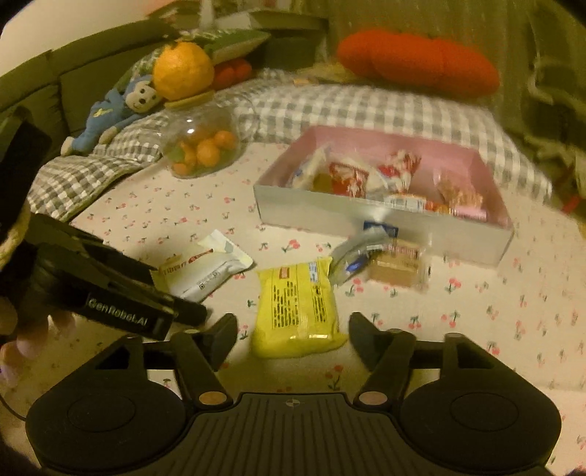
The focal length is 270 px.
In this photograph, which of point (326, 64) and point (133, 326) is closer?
point (133, 326)

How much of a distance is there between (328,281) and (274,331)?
5.6 centimetres

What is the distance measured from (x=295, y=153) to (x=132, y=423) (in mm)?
336

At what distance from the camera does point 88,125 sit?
1.718 feet

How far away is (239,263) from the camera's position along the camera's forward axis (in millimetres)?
237

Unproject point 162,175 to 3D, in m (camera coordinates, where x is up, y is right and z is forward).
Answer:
(0.136, -0.232, 0.428)

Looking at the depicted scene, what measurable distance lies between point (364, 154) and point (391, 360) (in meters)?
0.361

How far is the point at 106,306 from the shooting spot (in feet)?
0.350

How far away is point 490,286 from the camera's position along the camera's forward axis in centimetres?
19.6

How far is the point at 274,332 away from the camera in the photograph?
0.551 feet

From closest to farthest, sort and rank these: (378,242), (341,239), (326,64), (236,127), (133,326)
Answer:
(133,326), (378,242), (341,239), (236,127), (326,64)

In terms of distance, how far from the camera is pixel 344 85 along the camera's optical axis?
494 mm

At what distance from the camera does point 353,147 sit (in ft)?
1.248

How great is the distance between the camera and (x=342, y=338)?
166 millimetres

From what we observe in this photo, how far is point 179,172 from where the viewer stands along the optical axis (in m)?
0.396

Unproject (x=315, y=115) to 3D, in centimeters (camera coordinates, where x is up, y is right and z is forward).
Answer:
(22.5, 3.6, 40.6)

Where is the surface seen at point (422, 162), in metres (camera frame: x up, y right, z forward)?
(0.132, 0.188, 0.352)

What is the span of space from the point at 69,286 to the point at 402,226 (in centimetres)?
24.0

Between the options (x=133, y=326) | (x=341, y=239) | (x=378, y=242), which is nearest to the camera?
(x=133, y=326)

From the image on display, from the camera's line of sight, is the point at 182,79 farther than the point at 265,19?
No

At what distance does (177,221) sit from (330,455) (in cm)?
32.4

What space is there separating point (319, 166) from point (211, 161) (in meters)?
0.181
